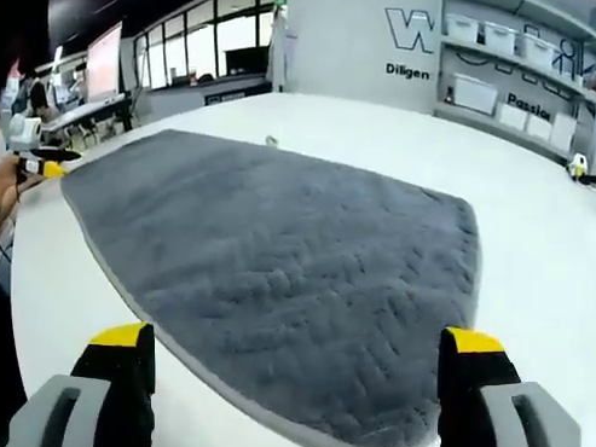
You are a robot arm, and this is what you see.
**Which is farther out, the point at (x=410, y=370) or the point at (x=450, y=238)?
(A) the point at (x=410, y=370)
(B) the point at (x=450, y=238)**
(B) the point at (x=450, y=238)

**Estimate depth: the point at (x=404, y=138).
(A) 1.004 meters
(B) 0.163 meters
(C) 0.298 meters
(D) 0.547 meters**
(D) 0.547 meters

**Estimate the distance from the camera to the point at (x=336, y=77).
(A) 3.933 meters
(B) 2.464 meters
(C) 6.278 meters**
(B) 2.464 meters

**What distance is the point at (x=374, y=71) from the camera at?
(A) 1.329 meters
(B) 3.842 meters
(C) 2.260 meters**
(C) 2.260 meters

